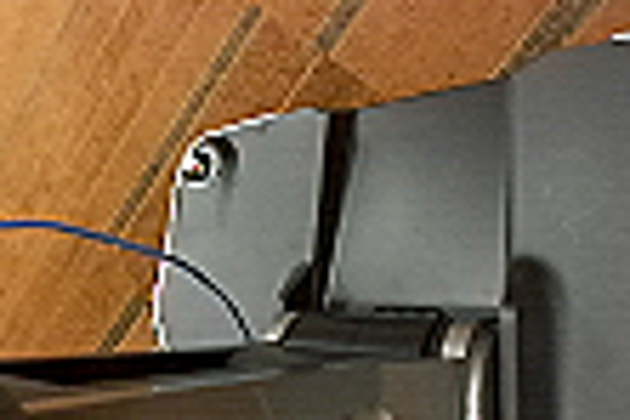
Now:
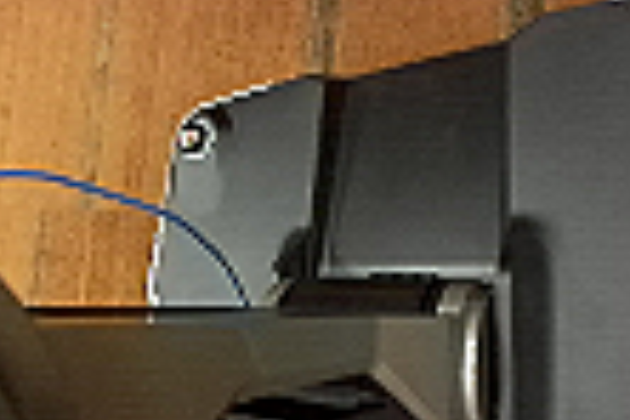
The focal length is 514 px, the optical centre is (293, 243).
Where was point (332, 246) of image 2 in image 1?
[337, 275]
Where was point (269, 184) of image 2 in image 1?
[274, 214]
